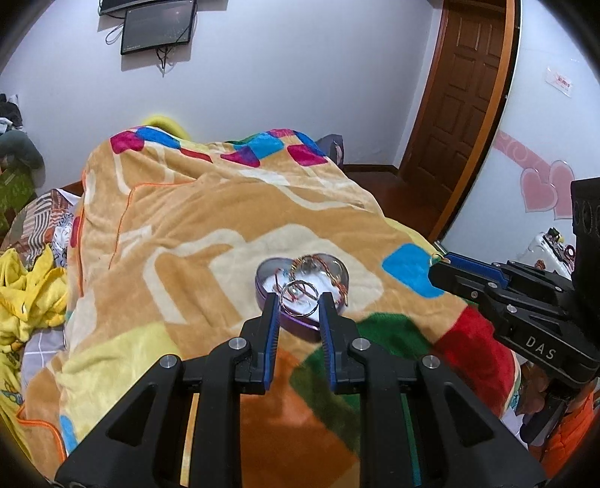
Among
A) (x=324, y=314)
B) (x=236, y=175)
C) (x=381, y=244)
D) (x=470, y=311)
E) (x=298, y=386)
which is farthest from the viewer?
(x=236, y=175)

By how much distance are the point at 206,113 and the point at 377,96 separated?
1.294 m

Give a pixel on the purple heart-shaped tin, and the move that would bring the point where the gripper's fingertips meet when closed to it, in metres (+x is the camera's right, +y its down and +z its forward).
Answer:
[296,322], offset (-0.004, 0.039, 0.074)

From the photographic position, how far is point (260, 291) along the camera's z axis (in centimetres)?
22.3

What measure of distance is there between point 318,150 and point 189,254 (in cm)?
60.9

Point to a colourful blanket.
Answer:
(187, 225)

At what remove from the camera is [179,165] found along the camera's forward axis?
0.470 meters

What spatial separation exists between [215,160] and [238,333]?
559 mm

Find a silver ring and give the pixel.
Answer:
[300,299]

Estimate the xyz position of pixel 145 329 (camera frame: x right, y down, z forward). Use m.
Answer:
(-0.133, 0.075, 0.155)

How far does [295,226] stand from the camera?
333 millimetres

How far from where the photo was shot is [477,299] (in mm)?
108

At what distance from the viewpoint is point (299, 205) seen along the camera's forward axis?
367 millimetres

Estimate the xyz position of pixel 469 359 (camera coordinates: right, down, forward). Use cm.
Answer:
(19.7, 13.7, 19.0)

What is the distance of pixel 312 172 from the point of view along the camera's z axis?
673mm

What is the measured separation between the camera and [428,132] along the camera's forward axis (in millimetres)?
1633

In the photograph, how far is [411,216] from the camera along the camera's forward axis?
5.321 ft

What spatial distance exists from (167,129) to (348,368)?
144.0cm

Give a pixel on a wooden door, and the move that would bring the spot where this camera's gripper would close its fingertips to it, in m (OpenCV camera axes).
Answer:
(461, 112), offset (1.270, -1.061, 1.141)

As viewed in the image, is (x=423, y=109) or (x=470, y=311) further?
(x=423, y=109)

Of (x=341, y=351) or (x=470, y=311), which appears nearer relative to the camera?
(x=341, y=351)
